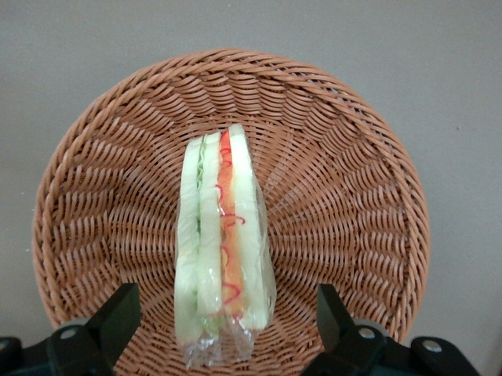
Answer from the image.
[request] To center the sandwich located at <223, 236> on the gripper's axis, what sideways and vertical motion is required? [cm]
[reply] left by 0.4cm and up by 2.7cm
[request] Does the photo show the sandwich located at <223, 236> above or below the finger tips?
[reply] above
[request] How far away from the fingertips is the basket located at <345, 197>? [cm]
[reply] 14.3cm
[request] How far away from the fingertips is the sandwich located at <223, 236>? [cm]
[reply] 2.9cm
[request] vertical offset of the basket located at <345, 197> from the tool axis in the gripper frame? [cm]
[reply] up by 3.1cm
